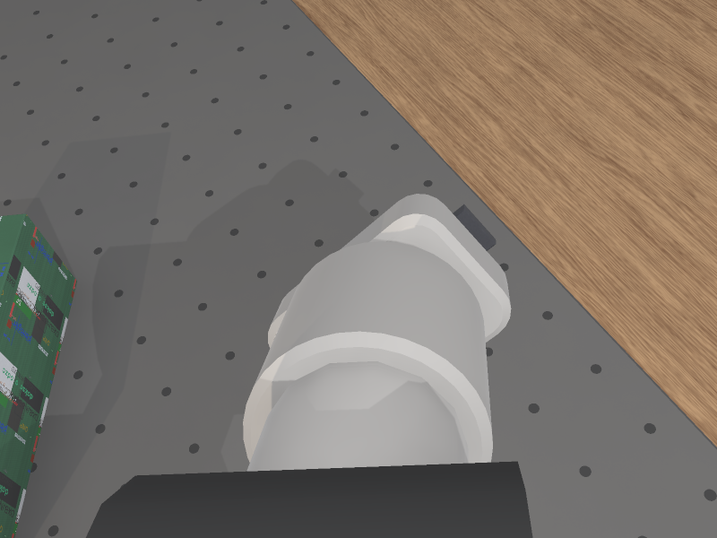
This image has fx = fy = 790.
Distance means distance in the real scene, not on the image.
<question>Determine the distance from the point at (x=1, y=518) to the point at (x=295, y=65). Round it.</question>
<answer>37 cm</answer>
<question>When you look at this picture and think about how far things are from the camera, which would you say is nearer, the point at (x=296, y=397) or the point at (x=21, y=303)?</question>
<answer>The point at (x=296, y=397)</answer>
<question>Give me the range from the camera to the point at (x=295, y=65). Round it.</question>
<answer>60 cm</answer>
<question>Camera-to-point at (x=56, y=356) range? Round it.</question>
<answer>47 cm</answer>
